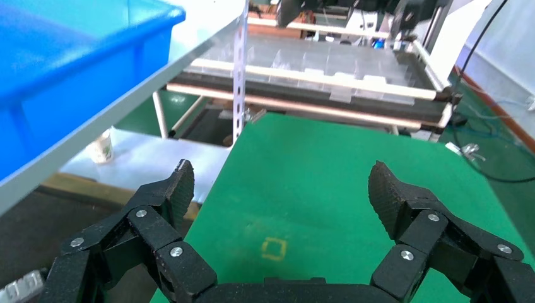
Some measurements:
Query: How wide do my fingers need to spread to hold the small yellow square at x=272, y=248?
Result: For the small yellow square at x=272, y=248, the width is 0.044 m.
